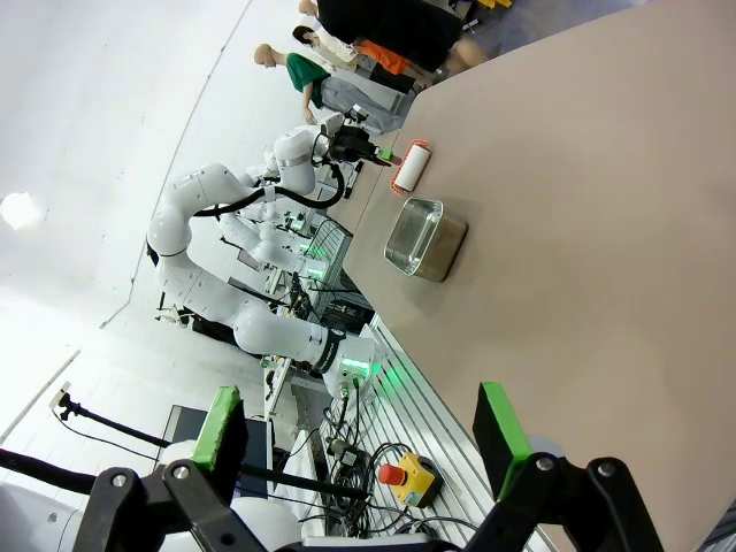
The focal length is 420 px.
How far from the camera would you say the surface at [419, 154] is? Measure in cm. Number only.
89.3
Check which of the surface at [706, 181] and the surface at [535, 334] is farther from the camera.
surface at [535, 334]
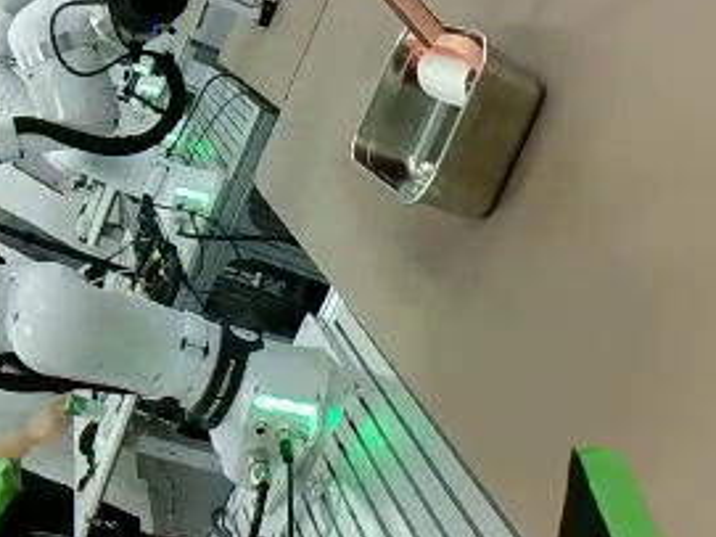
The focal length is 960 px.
How far from the camera would you say the surface at [186, 347] is? Measure in cm. Number only.
109.1
Check which of the surface at [1, 287] and the surface at [262, 260] is farther from the camera.
surface at [262, 260]
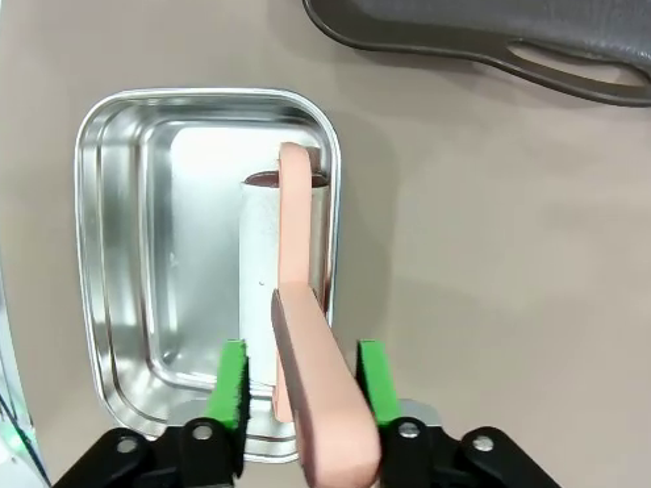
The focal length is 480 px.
How far from the camera would you say the surface at [639, 297] is? Measure in cm. Number only.
24.6
Check which of the surface at [432, 439] and the surface at [271, 355] is farther from the camera.
surface at [271, 355]
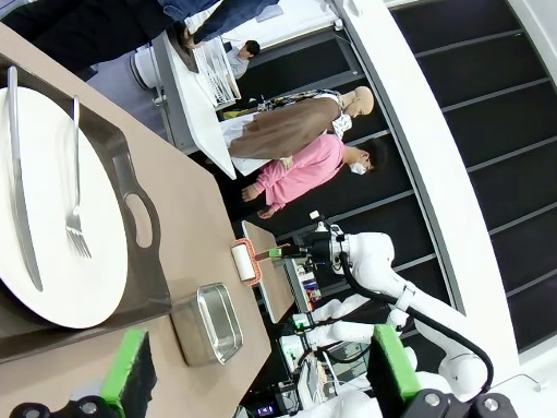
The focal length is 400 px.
How far from the camera would you say the surface at [546, 265] is? Measure in cm. Number only.
417.0
Check which of the surface at [206, 262] and the surface at [89, 138] is farther from the camera.
surface at [206, 262]
